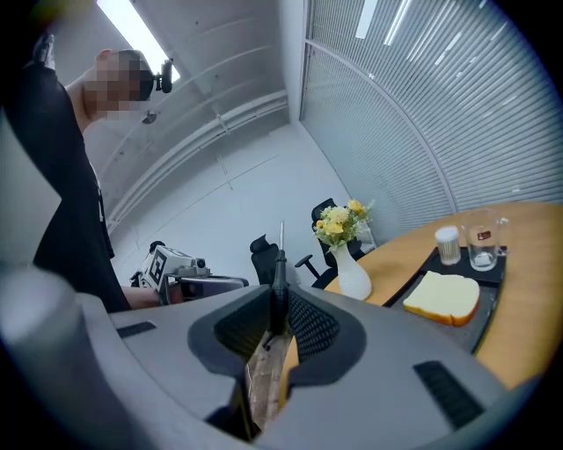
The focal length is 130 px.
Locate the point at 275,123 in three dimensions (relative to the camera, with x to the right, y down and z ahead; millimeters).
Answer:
(-124, -1730, 1982)

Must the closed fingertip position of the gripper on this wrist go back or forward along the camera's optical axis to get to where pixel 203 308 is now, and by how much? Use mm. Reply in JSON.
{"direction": "back", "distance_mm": 51}

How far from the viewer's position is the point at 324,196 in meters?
1.76

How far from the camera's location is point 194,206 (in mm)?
1950

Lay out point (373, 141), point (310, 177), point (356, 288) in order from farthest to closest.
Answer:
point (310, 177)
point (373, 141)
point (356, 288)

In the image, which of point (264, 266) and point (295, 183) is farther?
point (295, 183)

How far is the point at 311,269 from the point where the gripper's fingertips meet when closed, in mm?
1372

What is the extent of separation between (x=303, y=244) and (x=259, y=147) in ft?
5.48

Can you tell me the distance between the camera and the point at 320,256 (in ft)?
5.67

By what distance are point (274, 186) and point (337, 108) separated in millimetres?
1228

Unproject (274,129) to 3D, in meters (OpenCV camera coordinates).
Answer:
(-0.136, -1.582, 1.970)

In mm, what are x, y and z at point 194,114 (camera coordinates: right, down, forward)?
(-1366, -1684, 1483)

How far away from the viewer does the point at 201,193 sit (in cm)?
196.2

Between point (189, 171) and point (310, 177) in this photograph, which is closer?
point (310, 177)

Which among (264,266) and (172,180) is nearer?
(264,266)

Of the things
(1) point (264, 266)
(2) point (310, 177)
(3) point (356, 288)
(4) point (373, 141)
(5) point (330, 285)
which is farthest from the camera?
(2) point (310, 177)

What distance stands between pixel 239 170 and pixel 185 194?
1.08m

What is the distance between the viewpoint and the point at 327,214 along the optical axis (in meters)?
0.42

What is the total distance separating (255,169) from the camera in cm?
192.2

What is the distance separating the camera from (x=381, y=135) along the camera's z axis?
708 mm

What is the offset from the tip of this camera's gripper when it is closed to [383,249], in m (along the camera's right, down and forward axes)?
(0.542, 0.086, 0.490)

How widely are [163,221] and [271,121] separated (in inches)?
105.62

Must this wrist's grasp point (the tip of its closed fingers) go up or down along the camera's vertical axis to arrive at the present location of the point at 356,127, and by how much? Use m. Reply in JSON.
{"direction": "up", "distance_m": 0.842}

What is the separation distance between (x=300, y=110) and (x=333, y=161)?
83.0 cm

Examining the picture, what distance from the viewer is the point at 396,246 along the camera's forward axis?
54.0 centimetres

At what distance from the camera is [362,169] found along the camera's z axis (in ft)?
3.60

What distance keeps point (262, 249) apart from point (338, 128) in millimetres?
1570
